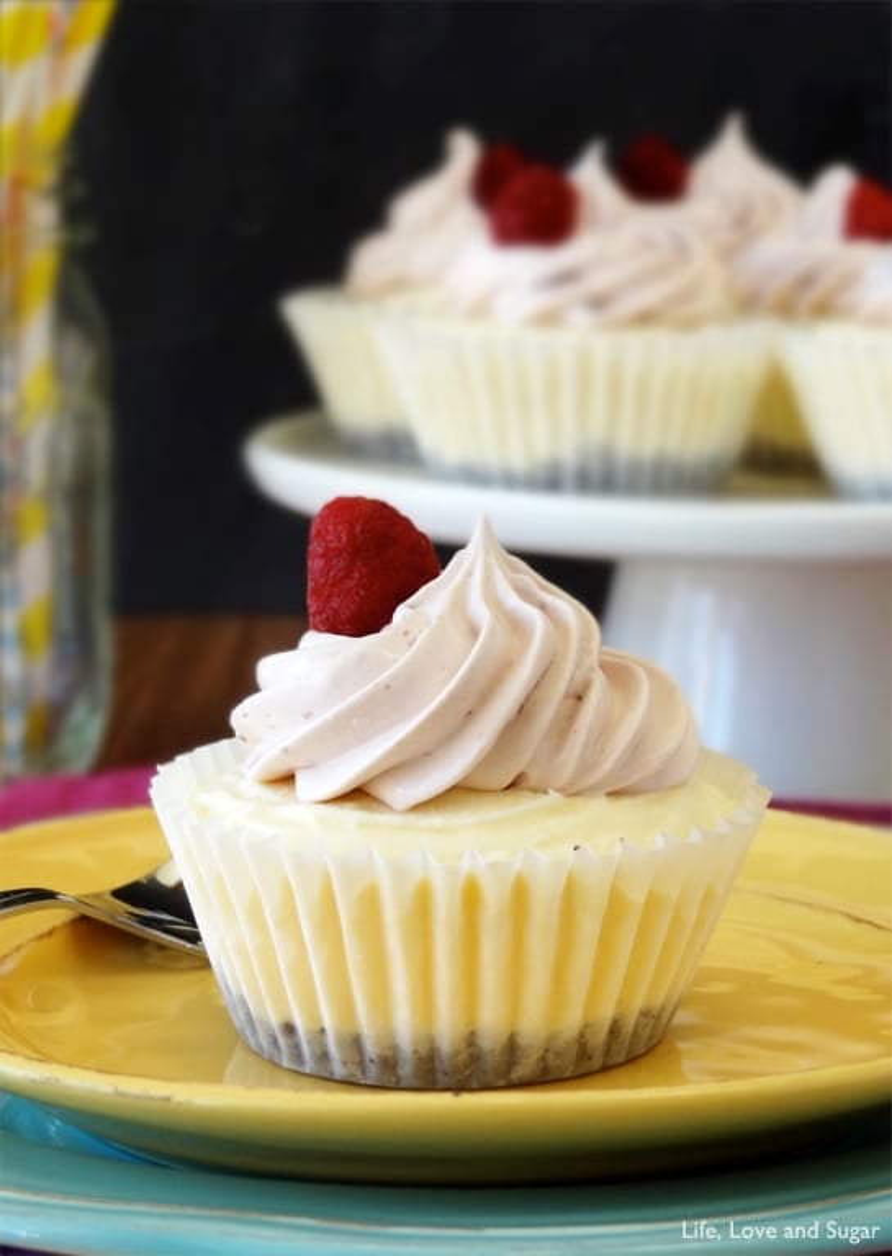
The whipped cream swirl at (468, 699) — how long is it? 5.3 cm
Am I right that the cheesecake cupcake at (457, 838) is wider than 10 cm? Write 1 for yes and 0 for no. 0
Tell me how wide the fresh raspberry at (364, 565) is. 1.7 cm
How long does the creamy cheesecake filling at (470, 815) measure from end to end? 6.1 cm
